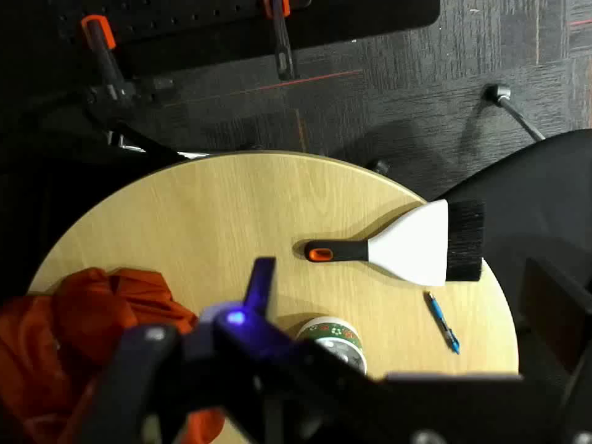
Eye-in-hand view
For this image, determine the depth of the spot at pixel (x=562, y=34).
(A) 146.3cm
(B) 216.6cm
(A) 146.3cm
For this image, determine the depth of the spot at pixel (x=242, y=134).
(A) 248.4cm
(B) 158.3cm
(B) 158.3cm
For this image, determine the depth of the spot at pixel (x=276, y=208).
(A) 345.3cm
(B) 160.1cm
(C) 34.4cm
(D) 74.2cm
(D) 74.2cm
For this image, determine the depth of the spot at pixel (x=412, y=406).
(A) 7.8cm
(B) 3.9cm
(A) 7.8cm
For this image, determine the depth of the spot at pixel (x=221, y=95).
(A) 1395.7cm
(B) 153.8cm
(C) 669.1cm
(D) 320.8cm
(B) 153.8cm
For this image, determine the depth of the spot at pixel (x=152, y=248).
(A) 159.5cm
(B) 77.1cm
(B) 77.1cm
